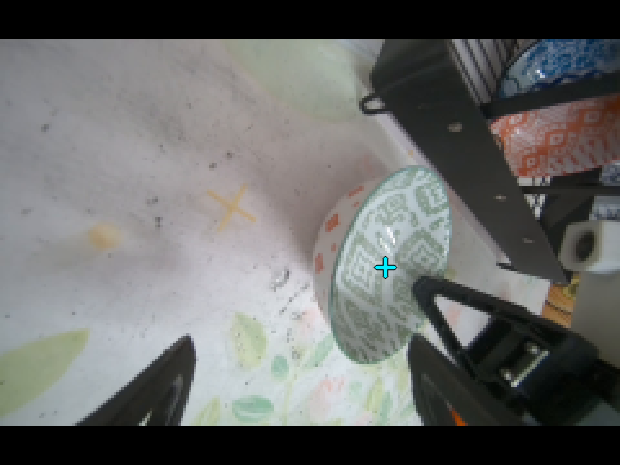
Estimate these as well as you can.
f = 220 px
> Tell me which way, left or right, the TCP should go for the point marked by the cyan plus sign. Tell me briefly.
The point marked by the cyan plus sign? right.
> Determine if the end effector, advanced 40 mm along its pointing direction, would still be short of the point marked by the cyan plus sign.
yep
